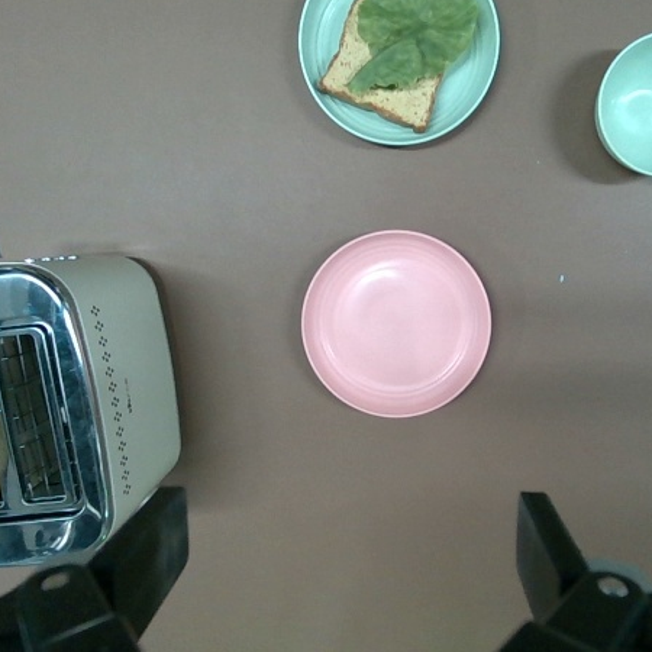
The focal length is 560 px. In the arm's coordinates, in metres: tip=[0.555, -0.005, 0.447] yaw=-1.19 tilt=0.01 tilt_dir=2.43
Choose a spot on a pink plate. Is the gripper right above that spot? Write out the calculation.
Pink plate: pixel (394, 325)
Spot straight below the gripper: (383, 329)
Offset right in the picture ~ 0.012 m
Offset up in the picture ~ 0.004 m
Picture right, in the arm's axes = (cos(yaw), sin(yaw)) = (cos(-1.19), sin(-1.19)) = (0.372, -0.928)
Picture up, in the arm's axes = (-sin(yaw), cos(yaw)) = (0.928, 0.372)
Move = offset right * picture right + offset up * picture up = 0.012 * (0.372, -0.928) + 0.004 * (0.928, 0.372) = (0.008, -0.010) m
Goal = tip + move = (0.555, -0.005) + (0.008, -0.010) = (0.563, -0.015) m
Length of the move = sqrt(0.008**2 + (-0.010)**2) = 0.013 m
Lined up (within 0.02 m)? 0.013 < 0.02, so yes
